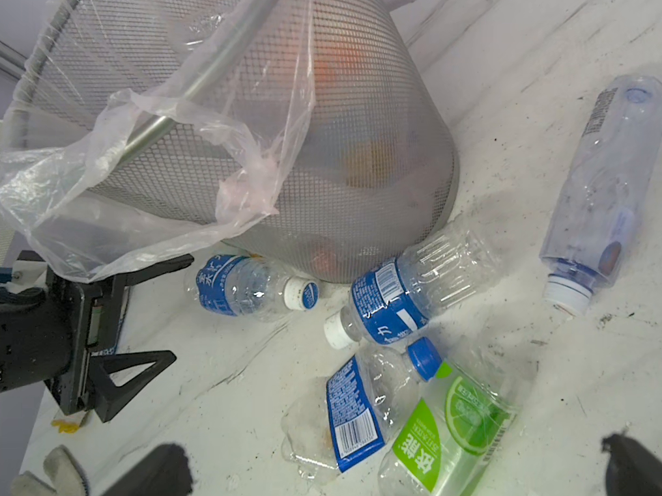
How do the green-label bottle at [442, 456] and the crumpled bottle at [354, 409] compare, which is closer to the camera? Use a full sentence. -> Of the green-label bottle at [442, 456] and the crumpled bottle at [354, 409], nearest the camera position is the green-label bottle.
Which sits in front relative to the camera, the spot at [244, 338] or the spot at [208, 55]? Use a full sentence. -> Between the spot at [244, 338] and the spot at [208, 55], the one closer to the camera is the spot at [208, 55].
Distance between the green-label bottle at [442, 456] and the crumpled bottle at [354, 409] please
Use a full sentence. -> Between the green-label bottle at [442, 456] and the crumpled bottle at [354, 409], the distance is 3.8 inches.
